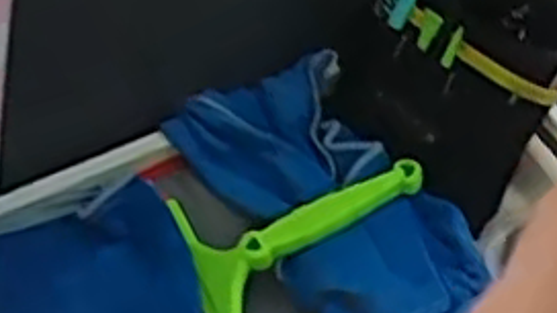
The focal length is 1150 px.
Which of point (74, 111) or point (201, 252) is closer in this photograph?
point (74, 111)

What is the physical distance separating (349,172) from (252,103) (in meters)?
0.125

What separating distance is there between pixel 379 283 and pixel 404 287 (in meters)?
0.020

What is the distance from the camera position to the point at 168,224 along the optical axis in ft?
2.746

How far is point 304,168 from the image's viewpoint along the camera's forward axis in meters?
0.889

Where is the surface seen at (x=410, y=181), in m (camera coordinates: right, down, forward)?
(0.096, 0.018, 0.834)

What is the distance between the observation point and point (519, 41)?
838mm

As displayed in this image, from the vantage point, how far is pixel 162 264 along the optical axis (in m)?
0.828

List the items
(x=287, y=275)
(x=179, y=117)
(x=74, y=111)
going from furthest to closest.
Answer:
(x=179, y=117) > (x=287, y=275) > (x=74, y=111)

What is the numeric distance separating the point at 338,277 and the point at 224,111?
194 millimetres

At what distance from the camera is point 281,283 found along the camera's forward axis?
2.696 feet

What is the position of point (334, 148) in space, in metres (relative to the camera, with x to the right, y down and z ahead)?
(0.044, -0.006, 0.899)

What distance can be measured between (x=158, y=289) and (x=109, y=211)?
69 mm

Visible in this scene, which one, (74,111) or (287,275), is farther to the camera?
(287,275)

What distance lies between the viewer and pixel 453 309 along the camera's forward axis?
2.553ft

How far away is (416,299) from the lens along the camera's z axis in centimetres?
76.7

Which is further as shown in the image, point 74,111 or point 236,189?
point 236,189

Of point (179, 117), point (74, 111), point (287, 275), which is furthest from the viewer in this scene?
point (179, 117)

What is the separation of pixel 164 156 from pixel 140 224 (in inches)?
3.39

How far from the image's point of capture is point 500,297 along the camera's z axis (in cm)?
37.7

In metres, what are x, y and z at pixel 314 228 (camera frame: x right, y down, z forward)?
(0.026, 0.051, 0.815)

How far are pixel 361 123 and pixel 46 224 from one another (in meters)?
0.248

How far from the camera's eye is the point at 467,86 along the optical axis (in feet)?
2.744
